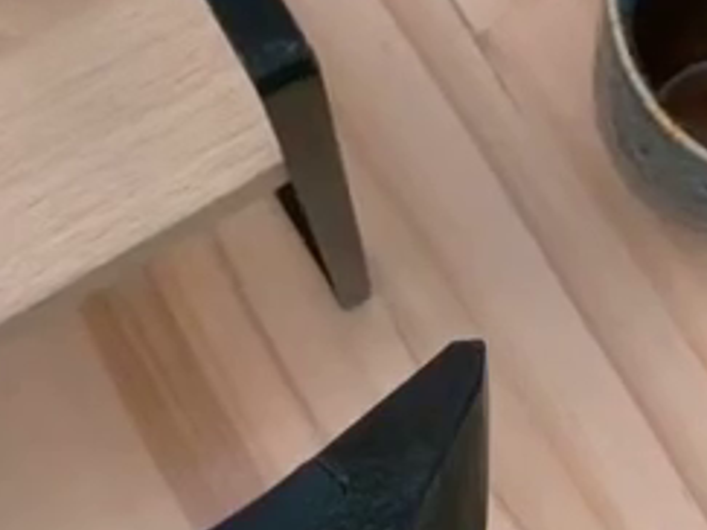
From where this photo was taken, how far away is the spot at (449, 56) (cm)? About 34.0 cm.
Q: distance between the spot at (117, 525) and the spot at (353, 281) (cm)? About 11.3 cm.
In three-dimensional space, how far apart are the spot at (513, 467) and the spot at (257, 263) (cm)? About 11.1 cm.
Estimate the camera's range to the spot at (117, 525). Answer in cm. About 32.9 cm.
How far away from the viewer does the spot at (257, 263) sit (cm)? About 33.7 cm.
